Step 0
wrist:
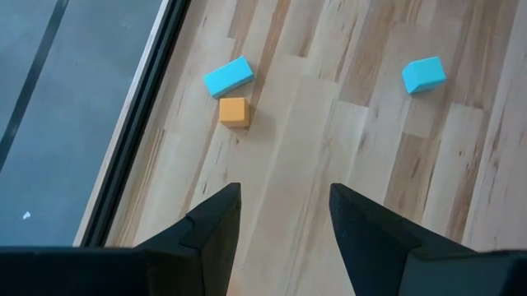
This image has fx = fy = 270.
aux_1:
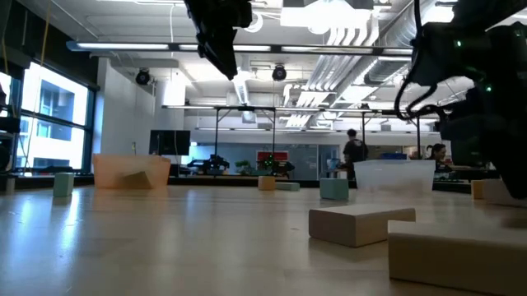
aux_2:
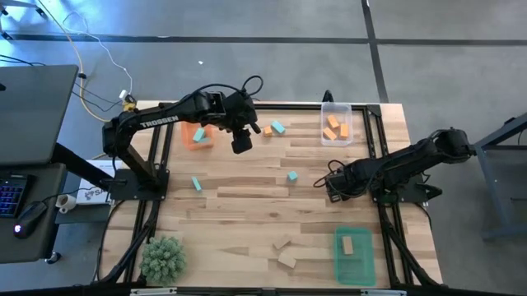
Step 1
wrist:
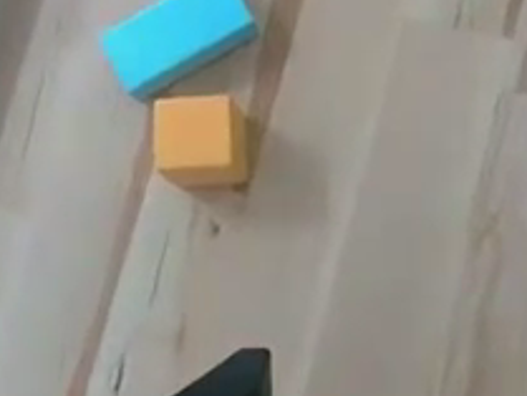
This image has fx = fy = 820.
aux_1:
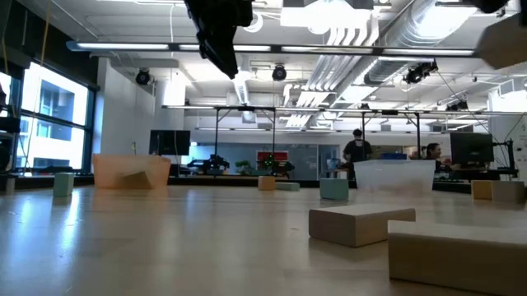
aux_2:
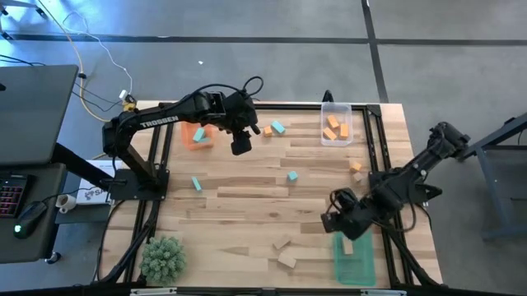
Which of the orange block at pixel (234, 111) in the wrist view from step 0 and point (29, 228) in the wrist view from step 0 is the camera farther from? point (29, 228) in the wrist view from step 0
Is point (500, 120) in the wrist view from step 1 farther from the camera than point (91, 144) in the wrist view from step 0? no
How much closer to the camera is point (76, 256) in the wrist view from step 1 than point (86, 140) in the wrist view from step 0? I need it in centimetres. 101.8 cm
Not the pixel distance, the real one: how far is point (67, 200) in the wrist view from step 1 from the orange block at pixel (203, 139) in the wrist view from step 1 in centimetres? about 7.6 cm
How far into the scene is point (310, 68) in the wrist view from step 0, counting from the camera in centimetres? about 34.4 cm
